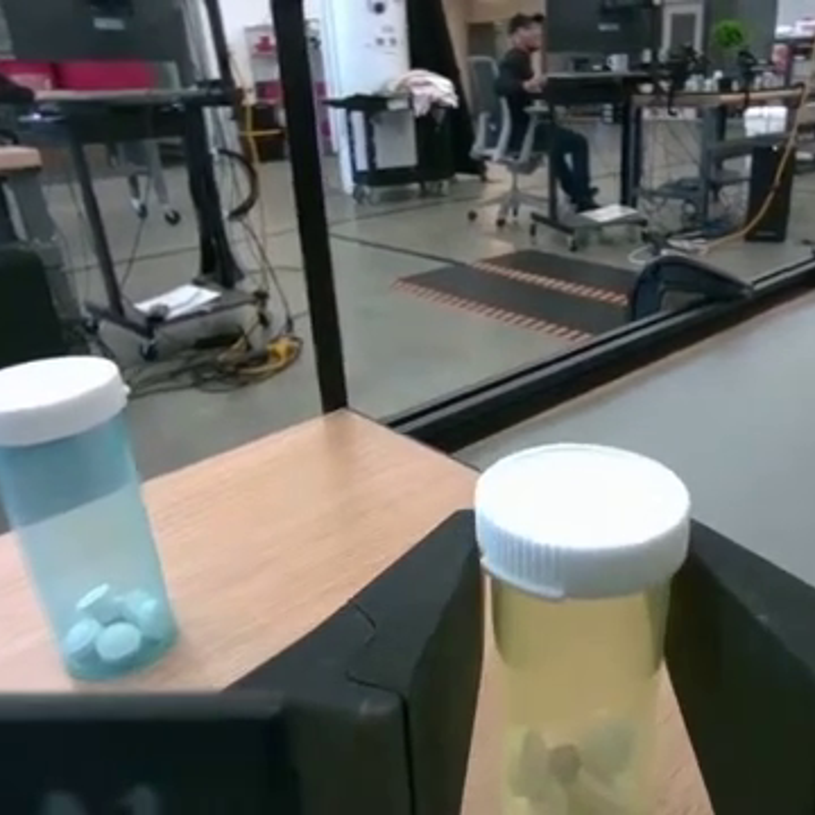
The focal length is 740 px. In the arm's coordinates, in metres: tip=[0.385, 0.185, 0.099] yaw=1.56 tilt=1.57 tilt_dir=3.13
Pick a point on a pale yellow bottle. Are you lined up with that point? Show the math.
Pale yellow bottle: at (580, 505)
Where the gripper would land if lowered vertically: (572, 542)
Gap right in the image ≈ -0.001 m
Gap up in the image ≈ -0.015 m, ignoring height (the point only appears above the landing spot because of the viewpoint)
Image right, in the arm's axes = (cos(yaw), sin(yaw)) = (cos(1.56), sin(1.56)) = (0.011, 1.000)
Image up, in the arm's axes = (-sin(yaw), cos(yaw)) = (-1.000, 0.011)
Move = gap right × image right + gap up × image up = -0.001 × (0.011, 1.000) + (-0.015) × (-1.000, 0.011) = (0.015, -0.001) m
Target = tip + move = (0.385, 0.185) + (0.015, -0.001) = (0.400, 0.184) m
Length of the move = √(0.015² + (-0.001)²) = 0.015 m
Lined up (within 0.02 m)? 0.015 < 0.02, so yes
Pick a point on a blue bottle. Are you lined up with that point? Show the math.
Blue bottle: at (41, 408)
Where the gripper would land if lowered vertically: (572, 542)
Gap right in the image ≈ -0.090 m
Gap up in the image ≈ 0.022 m
Image right, in the arm's axes = (cos(yaw), sin(yaw)) = (cos(1.56), sin(1.56)) = (0.011, 1.000)
Image up, in the arm's axes = (-sin(yaw), cos(yaw)) = (-1.000, 0.011)
Move = gap right × image right + gap up × image up = -0.090 × (0.011, 1.000) + 0.022 × (-1.000, 0.011) = (-0.023, -0.090) m
Target = tip + move = (0.385, 0.185) + (-0.023, -0.090) = (0.362, 0.095) m
Length of the move = √((-0.023)² + (-0.090)²) = 0.093 m
Lined up (within 0.02 m)? 0.093 ≥ 0.02, so no
